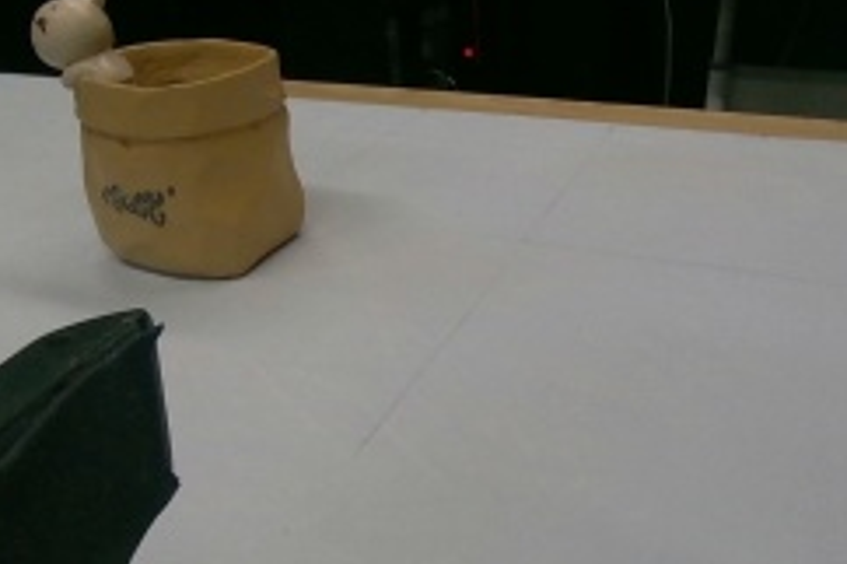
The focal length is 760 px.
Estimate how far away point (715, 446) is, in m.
0.206
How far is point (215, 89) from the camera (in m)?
0.264
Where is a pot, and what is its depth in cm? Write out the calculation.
Pixel: (190, 159)
Edge pixels: (87, 175), (287, 145)
Span in pixels = √((287 − 87)² + (175 − 145)²) = 202 px
Real span ≈ 7.7 cm
Depth = focal length × real span / span in pixels = 760 × 7.7 / 202 = 29.0 cm
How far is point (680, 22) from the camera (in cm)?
158.8
